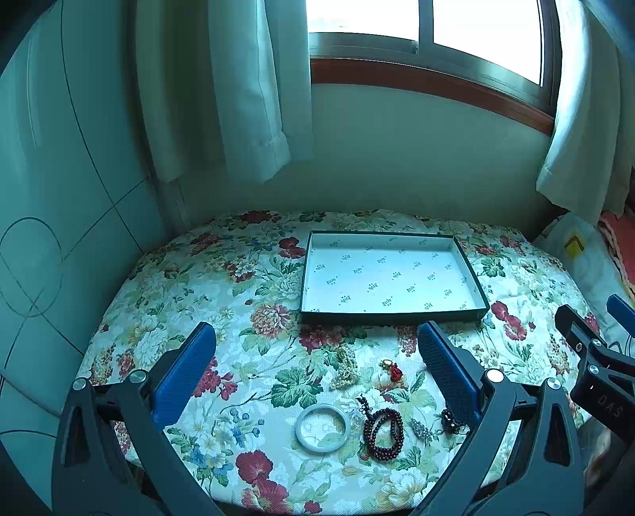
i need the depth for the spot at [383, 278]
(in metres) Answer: 0.454 metres.
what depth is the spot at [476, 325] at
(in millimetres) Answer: 358 millimetres.
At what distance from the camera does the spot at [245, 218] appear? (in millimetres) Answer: 663 millimetres.
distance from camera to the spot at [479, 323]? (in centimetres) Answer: 35.9 centimetres.
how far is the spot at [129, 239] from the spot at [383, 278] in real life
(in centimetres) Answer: 67.7 centimetres.
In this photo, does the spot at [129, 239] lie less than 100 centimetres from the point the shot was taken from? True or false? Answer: True.
